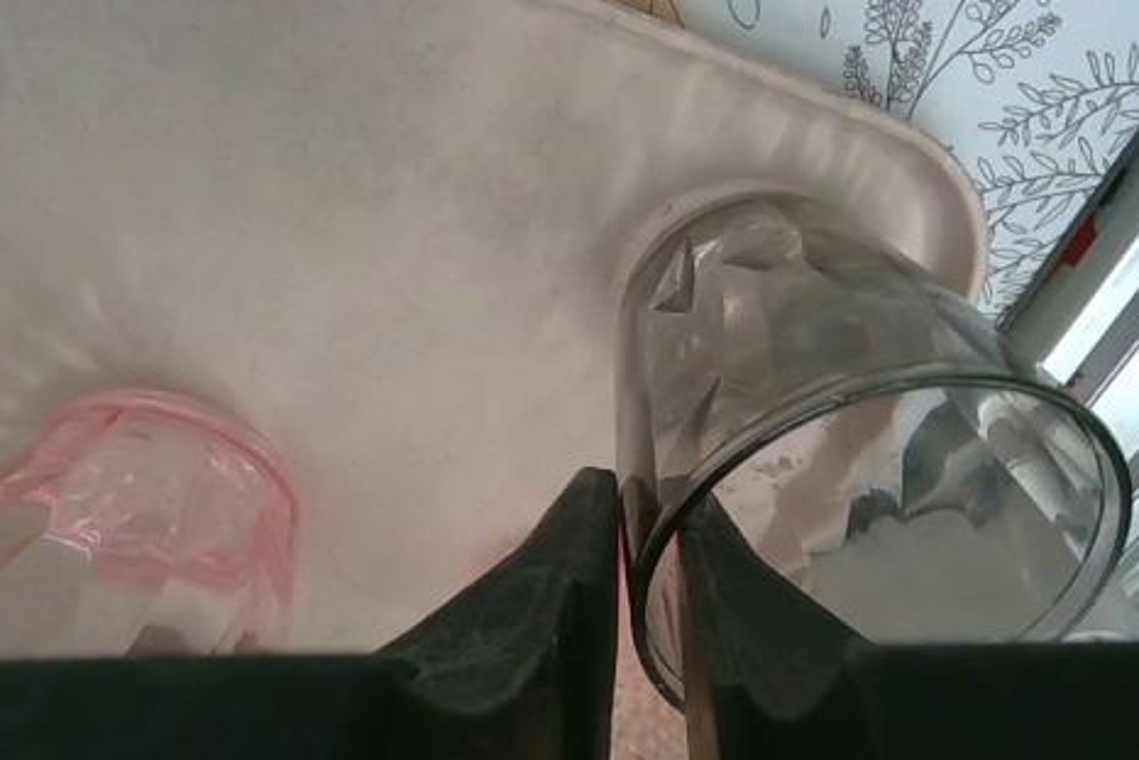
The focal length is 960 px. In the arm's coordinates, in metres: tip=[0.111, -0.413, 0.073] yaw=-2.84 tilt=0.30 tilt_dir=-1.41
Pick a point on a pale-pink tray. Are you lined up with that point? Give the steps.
Pale-pink tray: at (233, 106)
Where the gripper would land: (643, 494)
Gap right in the image ≈ -0.072 m
Gap up in the image ≈ 0.044 m
Image right, in the arm's axes = (cos(yaw), sin(yaw)) = (cos(-2.84), sin(-2.84)) = (-0.955, -0.297)
Image up, in the arm's axes = (-sin(yaw), cos(yaw)) = (0.297, -0.955)
Move = gap right × image right + gap up × image up = -0.072 × (-0.955, -0.297) + 0.044 × (0.297, -0.955) = (0.082, -0.021) m
Goal = tip + move = (0.111, -0.413) + (0.082, -0.021) = (0.193, -0.434) m
Distance to move = √(0.082² + (-0.021)²) = 0.085 m
Lined up (within 0.02 m)? 0.085 ≥ 0.02, so no
